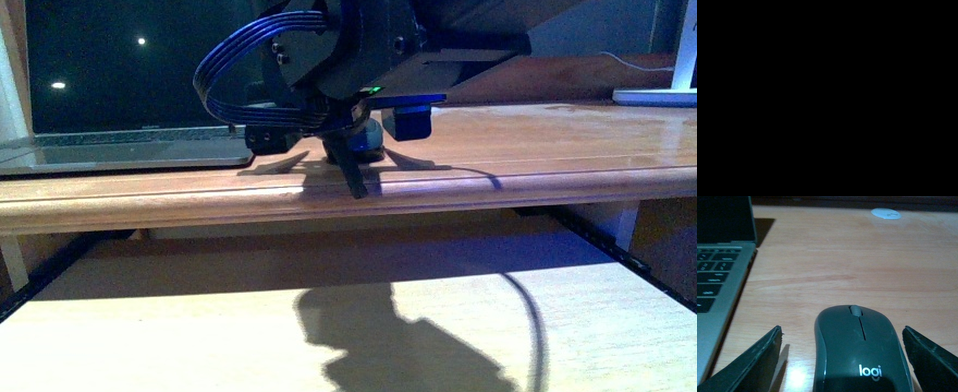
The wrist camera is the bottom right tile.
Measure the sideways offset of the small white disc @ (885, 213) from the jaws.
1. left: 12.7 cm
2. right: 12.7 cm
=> 2
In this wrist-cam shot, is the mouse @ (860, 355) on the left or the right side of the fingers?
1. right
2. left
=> 1
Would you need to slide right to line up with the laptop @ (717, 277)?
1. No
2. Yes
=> 1
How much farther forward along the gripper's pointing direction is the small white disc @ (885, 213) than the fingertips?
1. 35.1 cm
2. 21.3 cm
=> 1
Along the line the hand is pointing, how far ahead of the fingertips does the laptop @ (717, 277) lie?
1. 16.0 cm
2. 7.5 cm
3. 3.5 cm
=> 2
